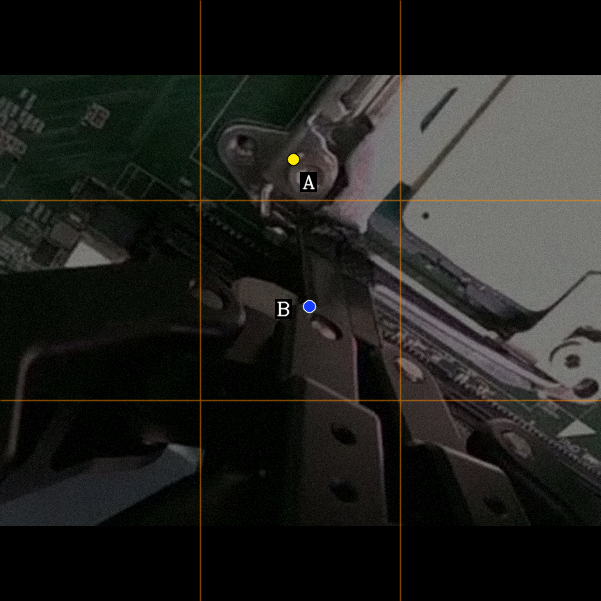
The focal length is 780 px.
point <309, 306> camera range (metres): 0.13
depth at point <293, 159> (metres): 0.14
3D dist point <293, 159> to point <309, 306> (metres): 0.03
